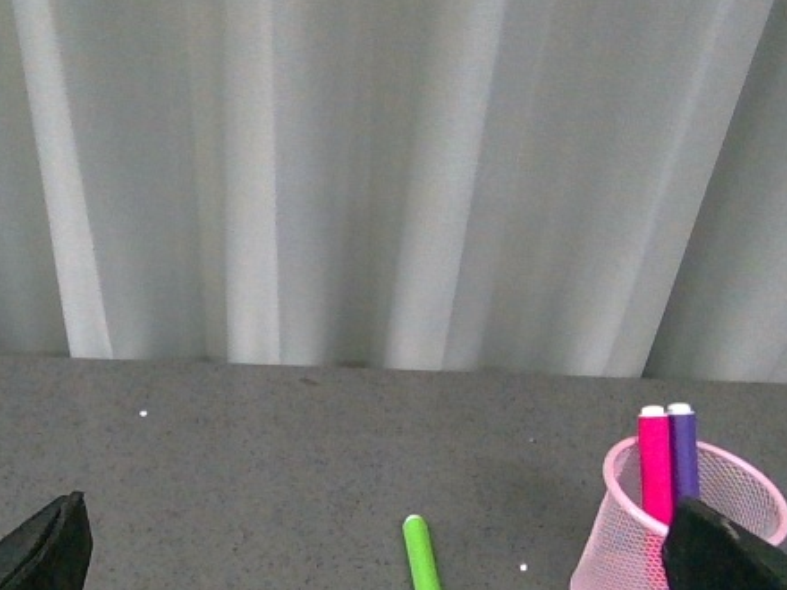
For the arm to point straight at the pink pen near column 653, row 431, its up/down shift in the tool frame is 13 centimetres down.
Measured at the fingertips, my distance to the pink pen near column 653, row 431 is 30 centimetres.
